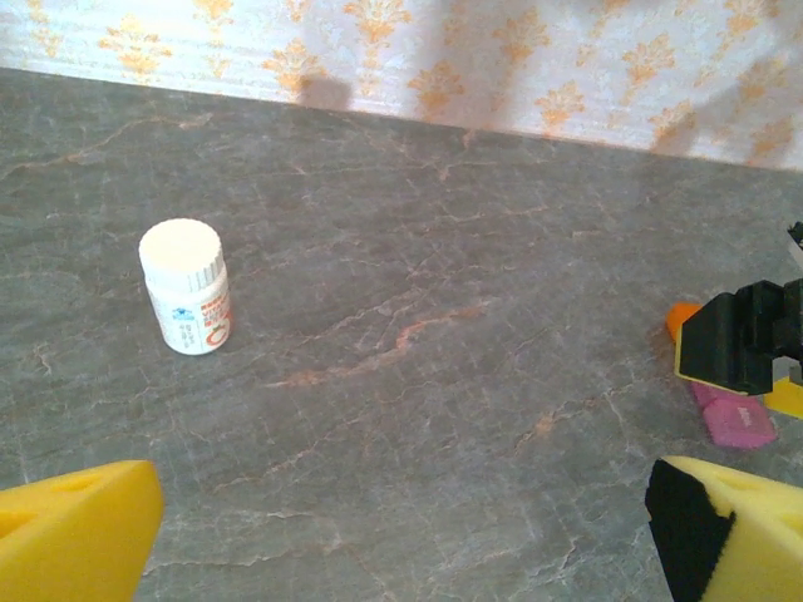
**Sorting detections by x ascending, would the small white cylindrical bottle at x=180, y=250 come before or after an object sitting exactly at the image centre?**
before

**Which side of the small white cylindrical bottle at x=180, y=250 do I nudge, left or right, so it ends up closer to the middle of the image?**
left

